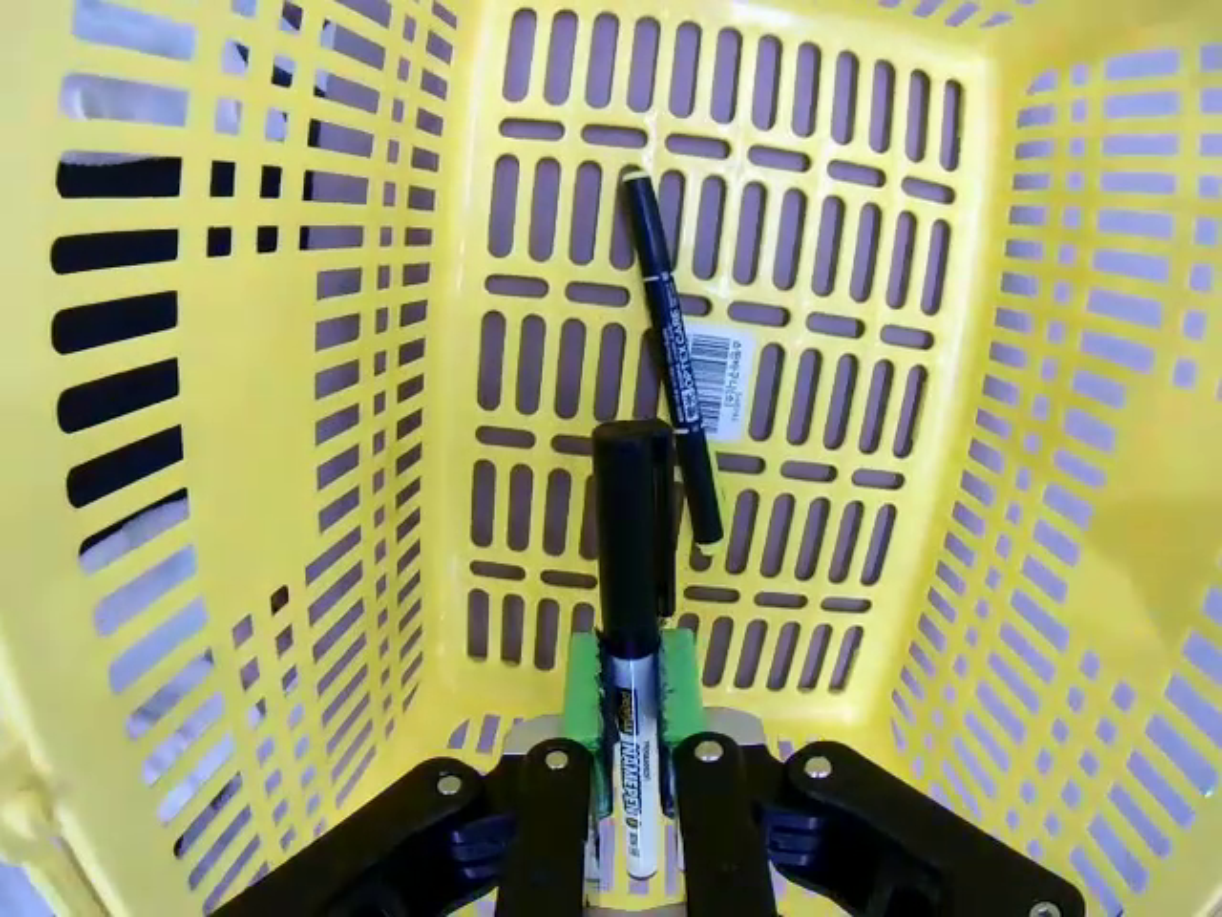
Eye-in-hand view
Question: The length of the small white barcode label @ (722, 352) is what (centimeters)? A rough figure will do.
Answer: roughly 4 centimeters

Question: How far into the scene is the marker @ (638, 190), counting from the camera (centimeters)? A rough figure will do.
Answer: roughly 21 centimeters

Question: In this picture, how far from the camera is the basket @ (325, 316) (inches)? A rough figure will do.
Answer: roughly 6 inches

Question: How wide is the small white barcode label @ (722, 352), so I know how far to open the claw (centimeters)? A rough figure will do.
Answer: roughly 2 centimeters

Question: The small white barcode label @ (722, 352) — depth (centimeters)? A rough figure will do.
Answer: roughly 23 centimeters

